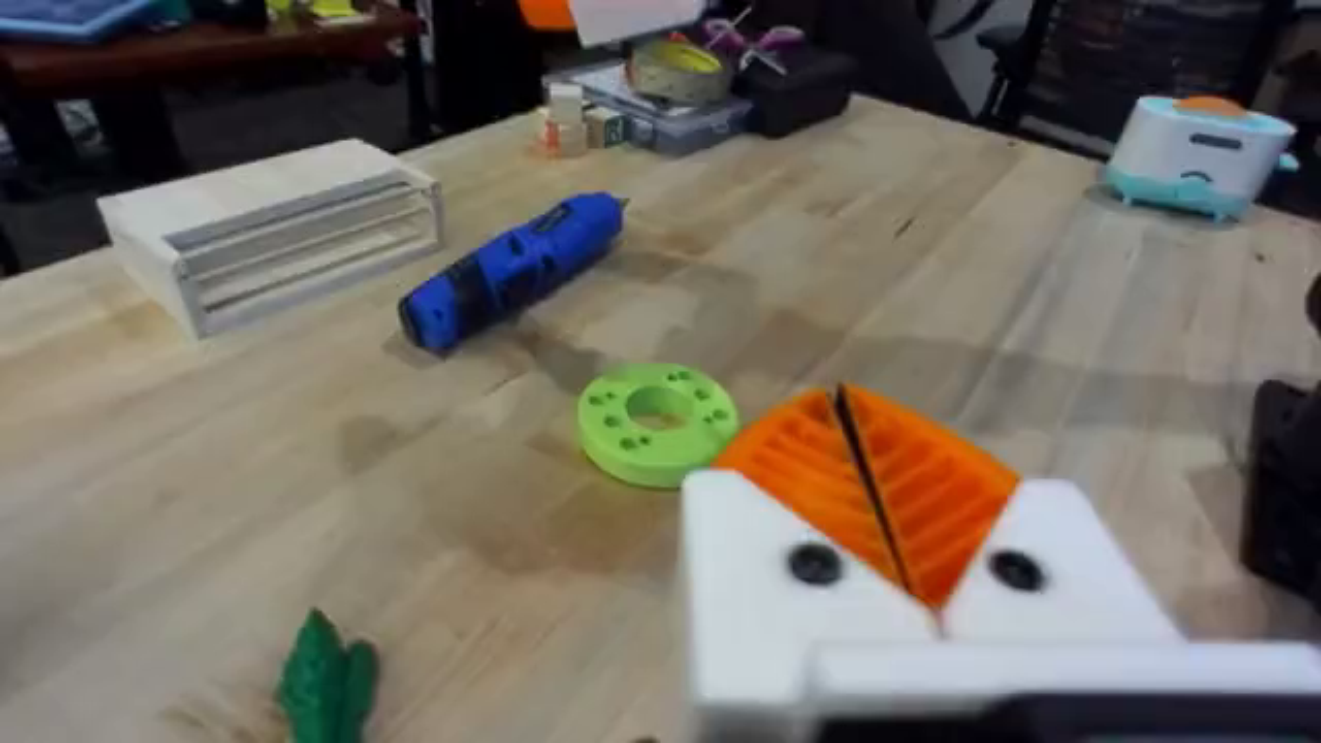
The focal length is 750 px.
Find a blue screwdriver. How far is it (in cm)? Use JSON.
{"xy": [517, 269], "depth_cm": 49.1}
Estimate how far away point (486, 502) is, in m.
0.373
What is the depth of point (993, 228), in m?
0.679
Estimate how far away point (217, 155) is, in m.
2.643
